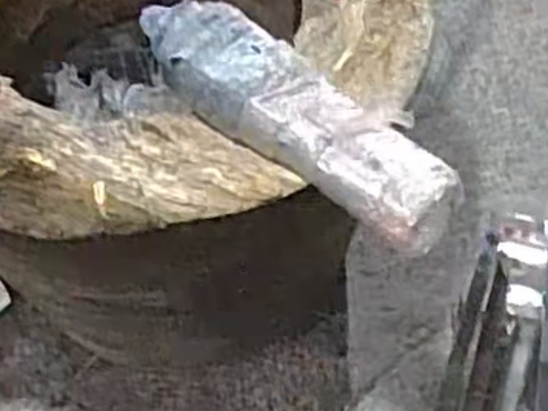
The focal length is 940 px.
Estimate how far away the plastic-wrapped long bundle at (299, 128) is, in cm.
74.9
